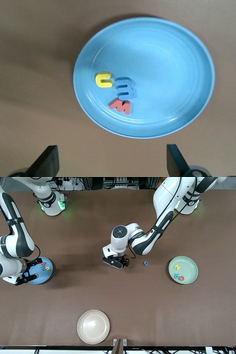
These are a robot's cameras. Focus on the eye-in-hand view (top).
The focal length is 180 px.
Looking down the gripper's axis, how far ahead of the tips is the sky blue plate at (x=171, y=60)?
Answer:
105 mm
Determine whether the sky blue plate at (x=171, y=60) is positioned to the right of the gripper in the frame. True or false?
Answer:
true
